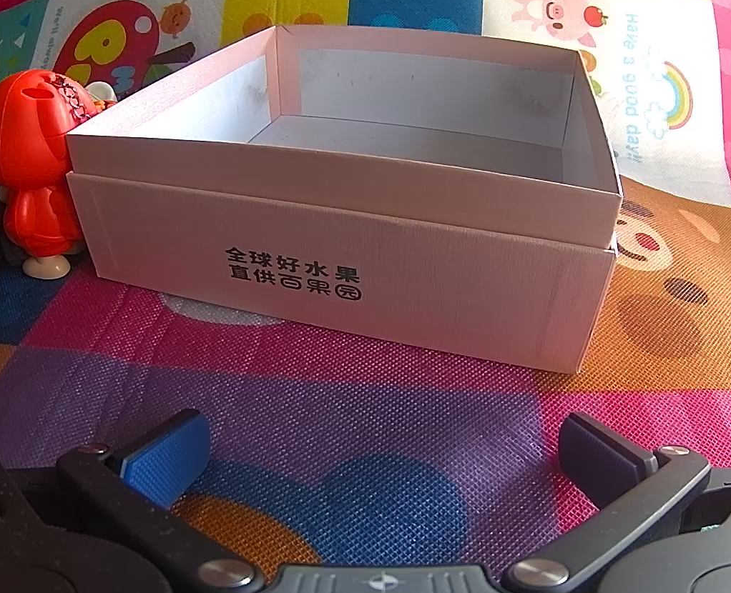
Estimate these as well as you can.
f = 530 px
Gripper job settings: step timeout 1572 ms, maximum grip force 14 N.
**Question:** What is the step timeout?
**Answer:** 1572 ms

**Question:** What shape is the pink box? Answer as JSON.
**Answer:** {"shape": "rectangular"}

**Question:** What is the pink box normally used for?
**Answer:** Holding or packing things

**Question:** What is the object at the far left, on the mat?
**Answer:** It is a red toy figurine.

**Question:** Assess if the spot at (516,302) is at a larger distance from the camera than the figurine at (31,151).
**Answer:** no

